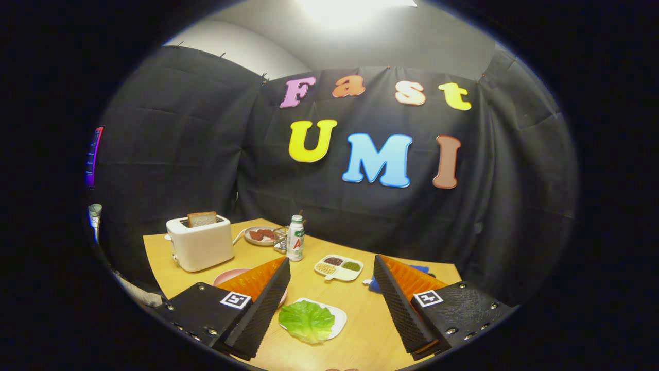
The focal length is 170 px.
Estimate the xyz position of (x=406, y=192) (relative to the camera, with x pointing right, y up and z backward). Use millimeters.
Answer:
(289, -1, -636)

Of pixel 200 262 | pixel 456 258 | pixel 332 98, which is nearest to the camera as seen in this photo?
pixel 200 262

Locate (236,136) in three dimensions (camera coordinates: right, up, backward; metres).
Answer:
(-0.627, 0.409, -0.888)

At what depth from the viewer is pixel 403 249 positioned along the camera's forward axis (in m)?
0.646

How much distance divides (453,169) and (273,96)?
116.5cm

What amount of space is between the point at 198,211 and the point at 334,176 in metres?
0.864

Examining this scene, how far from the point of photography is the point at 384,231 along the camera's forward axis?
0.677 m

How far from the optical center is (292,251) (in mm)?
510

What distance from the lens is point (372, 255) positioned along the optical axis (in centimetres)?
60.3

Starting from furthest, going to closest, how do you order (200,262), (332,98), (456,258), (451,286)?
(332,98) → (456,258) → (200,262) → (451,286)

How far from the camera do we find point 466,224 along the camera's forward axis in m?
0.540

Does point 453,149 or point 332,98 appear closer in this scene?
point 453,149

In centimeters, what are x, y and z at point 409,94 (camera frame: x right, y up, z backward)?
(33.3, 50.3, -57.7)

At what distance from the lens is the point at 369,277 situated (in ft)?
1.468

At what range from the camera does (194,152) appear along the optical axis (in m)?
0.691

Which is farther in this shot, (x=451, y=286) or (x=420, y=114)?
(x=420, y=114)

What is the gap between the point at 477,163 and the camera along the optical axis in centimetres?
51.5

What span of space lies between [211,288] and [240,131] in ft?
3.678

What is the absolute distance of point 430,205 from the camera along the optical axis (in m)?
0.606

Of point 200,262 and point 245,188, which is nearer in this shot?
point 200,262

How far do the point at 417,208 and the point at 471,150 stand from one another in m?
0.383

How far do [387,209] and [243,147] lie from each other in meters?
0.960

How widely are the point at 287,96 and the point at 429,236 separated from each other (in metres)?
1.185
